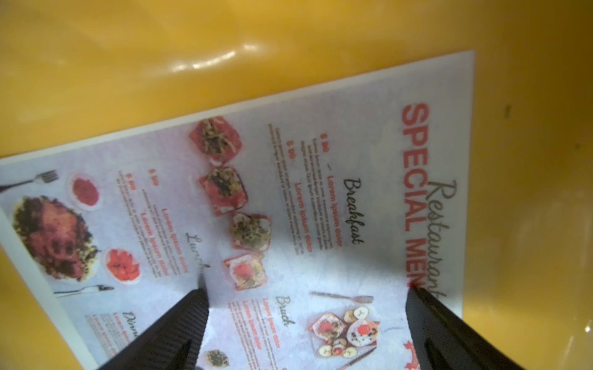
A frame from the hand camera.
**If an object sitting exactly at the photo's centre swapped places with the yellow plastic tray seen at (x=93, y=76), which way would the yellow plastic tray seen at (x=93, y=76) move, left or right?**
right

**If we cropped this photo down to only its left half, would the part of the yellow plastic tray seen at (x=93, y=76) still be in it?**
yes

